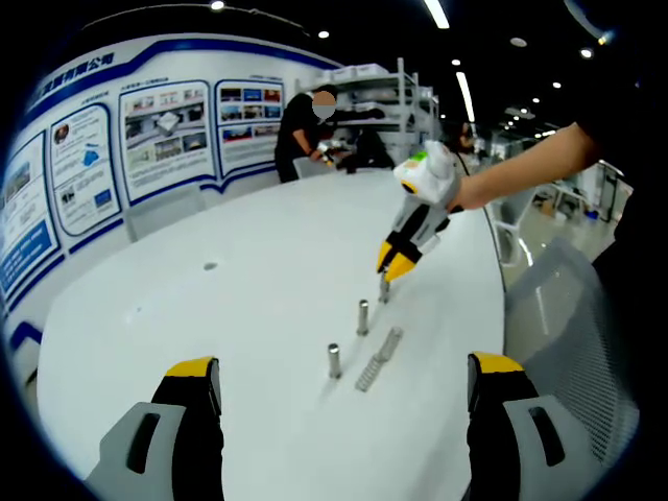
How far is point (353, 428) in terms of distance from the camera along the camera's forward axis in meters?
0.181

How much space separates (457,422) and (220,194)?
2483 mm

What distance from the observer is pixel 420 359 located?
254 millimetres

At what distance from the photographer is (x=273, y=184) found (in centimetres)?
258.7

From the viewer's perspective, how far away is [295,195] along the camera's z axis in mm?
1013

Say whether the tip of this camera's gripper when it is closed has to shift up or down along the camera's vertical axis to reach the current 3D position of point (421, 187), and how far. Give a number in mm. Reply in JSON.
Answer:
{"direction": "up", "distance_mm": 144}

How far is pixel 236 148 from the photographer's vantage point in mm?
2003

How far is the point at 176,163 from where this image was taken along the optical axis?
4.943ft

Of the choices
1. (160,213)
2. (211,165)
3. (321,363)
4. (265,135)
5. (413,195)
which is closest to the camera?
(321,363)

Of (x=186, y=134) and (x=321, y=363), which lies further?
(x=186, y=134)

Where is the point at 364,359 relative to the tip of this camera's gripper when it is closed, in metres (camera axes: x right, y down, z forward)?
(0.029, 0.075, 0.147)

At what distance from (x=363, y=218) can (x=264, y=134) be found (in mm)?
2224

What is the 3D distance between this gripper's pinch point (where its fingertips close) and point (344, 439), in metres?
0.141

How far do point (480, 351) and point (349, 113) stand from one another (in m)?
2.600

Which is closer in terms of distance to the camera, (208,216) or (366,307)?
(366,307)

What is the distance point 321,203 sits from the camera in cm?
87.9

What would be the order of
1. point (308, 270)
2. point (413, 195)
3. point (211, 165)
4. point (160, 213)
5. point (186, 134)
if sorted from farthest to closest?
point (211, 165) → point (186, 134) → point (160, 213) → point (308, 270) → point (413, 195)

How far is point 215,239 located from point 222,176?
1802 millimetres

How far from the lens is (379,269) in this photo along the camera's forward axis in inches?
13.19

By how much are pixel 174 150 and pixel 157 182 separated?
0.330 meters

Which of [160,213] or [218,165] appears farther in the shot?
[218,165]

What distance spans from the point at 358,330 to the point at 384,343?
42 millimetres

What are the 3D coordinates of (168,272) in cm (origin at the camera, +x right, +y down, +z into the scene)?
(-43.8, 4.4, 44.2)

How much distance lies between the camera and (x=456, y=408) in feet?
0.603

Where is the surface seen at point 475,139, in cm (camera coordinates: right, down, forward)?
(303.0, -260.2, 375.6)

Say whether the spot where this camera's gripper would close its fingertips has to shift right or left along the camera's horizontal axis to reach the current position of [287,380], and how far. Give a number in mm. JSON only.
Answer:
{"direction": "left", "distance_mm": 67}

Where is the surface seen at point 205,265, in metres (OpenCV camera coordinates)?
(-0.331, 0.024, 0.474)
